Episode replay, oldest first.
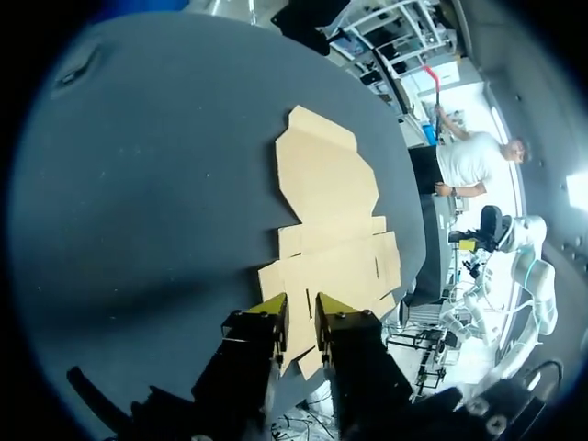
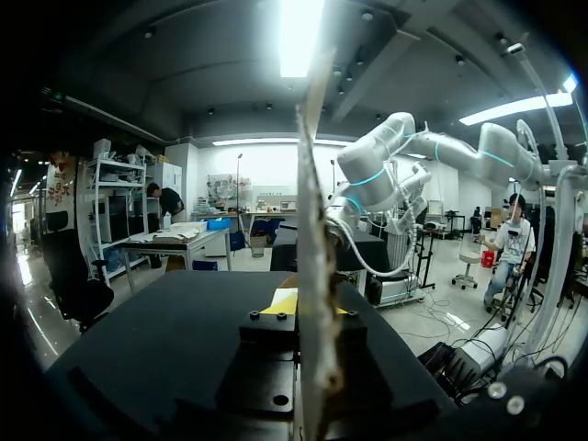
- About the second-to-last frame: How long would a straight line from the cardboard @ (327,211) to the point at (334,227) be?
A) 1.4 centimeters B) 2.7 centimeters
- B)
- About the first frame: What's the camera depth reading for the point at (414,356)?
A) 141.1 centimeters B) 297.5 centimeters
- B)
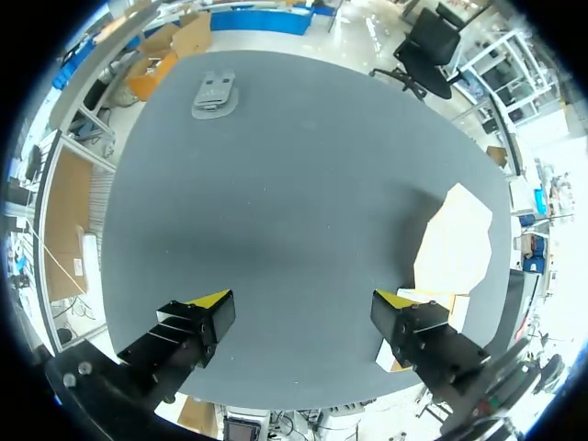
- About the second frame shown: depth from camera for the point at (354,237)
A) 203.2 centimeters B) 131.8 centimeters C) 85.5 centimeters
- B)
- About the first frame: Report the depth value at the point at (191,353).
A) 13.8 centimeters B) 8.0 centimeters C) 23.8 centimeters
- A)
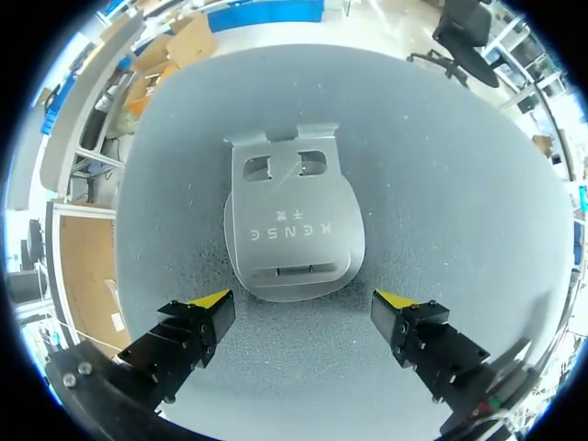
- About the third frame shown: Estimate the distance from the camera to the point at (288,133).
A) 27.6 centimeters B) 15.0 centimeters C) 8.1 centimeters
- A)
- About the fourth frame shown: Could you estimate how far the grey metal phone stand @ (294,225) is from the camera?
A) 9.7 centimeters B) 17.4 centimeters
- A)
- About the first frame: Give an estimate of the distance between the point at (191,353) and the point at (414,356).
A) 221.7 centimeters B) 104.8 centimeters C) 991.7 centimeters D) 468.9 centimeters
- D)
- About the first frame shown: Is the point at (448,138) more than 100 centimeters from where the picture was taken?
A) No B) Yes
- B)
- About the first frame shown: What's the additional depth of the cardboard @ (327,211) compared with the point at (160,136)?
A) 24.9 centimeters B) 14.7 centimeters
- B)
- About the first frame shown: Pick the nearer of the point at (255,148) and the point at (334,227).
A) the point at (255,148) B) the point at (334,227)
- A)
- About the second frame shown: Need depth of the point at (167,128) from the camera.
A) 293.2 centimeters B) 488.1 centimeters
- A)
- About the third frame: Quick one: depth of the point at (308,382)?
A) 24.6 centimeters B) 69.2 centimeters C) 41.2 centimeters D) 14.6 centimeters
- A)
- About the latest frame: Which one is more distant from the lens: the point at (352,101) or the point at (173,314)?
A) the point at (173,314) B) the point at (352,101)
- B)
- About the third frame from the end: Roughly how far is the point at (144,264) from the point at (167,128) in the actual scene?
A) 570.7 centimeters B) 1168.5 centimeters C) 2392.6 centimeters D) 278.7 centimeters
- D)
